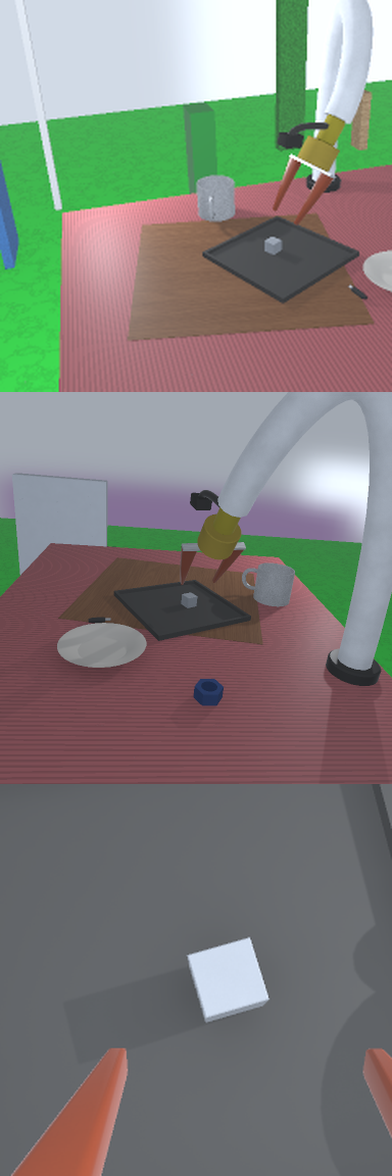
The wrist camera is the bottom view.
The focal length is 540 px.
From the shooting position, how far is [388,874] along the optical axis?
235 mm

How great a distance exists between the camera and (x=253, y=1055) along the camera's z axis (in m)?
0.224

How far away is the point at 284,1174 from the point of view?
217 mm

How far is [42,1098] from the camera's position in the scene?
0.733ft

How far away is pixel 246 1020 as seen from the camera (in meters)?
0.227

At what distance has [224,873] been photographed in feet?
0.776

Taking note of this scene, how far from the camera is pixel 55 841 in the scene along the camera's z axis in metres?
0.240

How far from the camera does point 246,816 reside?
0.789ft

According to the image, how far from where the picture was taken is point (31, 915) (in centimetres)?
23.5
